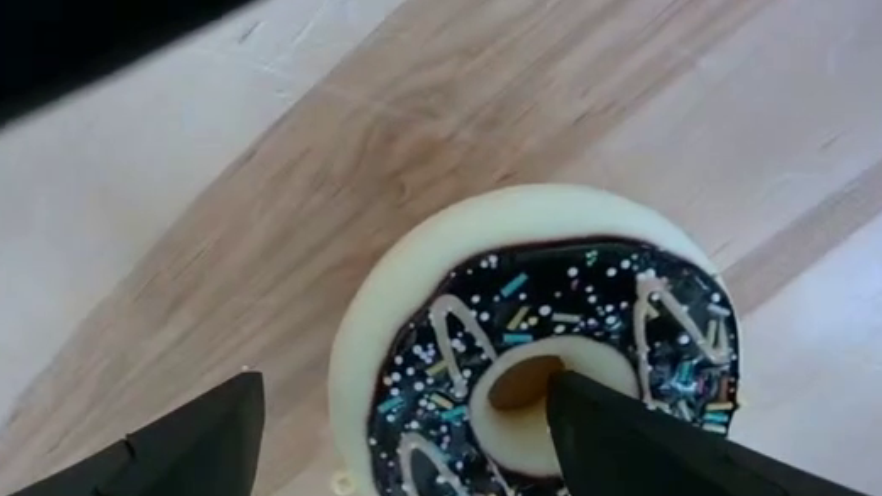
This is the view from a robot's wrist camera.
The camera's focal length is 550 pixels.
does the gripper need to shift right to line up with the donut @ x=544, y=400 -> yes
